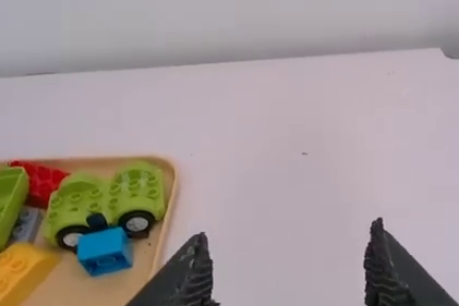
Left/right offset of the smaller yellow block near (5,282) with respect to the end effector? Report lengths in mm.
left by 195

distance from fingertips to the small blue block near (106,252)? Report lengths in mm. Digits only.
260

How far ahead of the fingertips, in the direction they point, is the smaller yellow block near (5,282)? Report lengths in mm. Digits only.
142

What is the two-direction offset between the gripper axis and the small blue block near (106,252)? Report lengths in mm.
left by 127, down by 162

